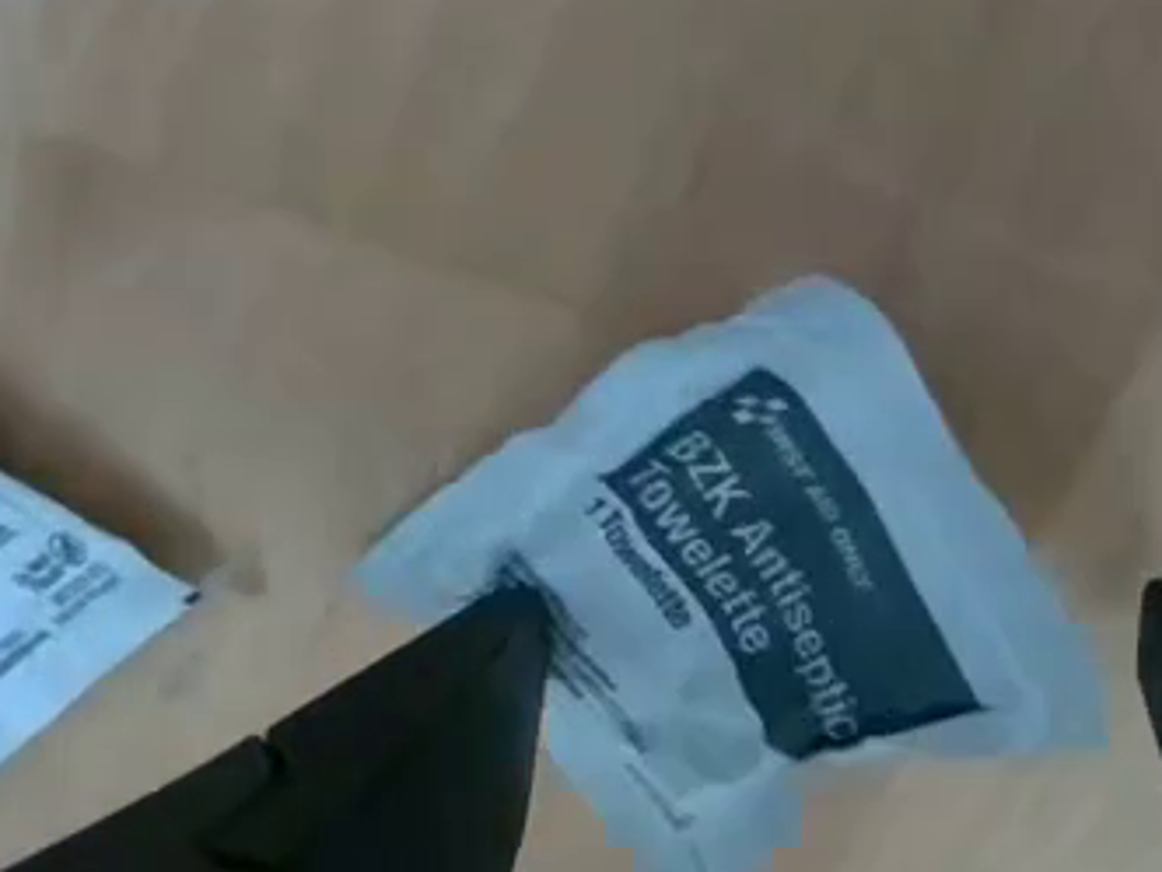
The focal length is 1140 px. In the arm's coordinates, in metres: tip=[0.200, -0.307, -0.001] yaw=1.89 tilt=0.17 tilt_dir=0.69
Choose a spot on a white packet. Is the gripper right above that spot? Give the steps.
White packet: pixel (761, 534)
Going straight down, the gripper lands at: (831, 622)
Offset right in the picture ≈ -0.007 m
Offset up in the picture ≈ 0.013 m
Picture right, in the arm's axes = (cos(yaw), sin(yaw)) = (cos(1.89), sin(1.89)) = (-0.314, 0.949)
Picture up, in the arm's axes = (-sin(yaw), cos(yaw)) = (-0.949, -0.314)
Move = offset right · picture right + offset up · picture up = -0.007 · (-0.314, 0.949) + 0.013 · (-0.949, -0.314) = (-0.010, -0.011) m
Target = tip + move = (0.200, -0.307) + (-0.010, -0.011) = (0.190, -0.318) m
Distance to move = √((-0.010)² + (-0.011)²) = 0.015 m
Lined up (within 0.02 m)? 0.015 < 0.02, so yes
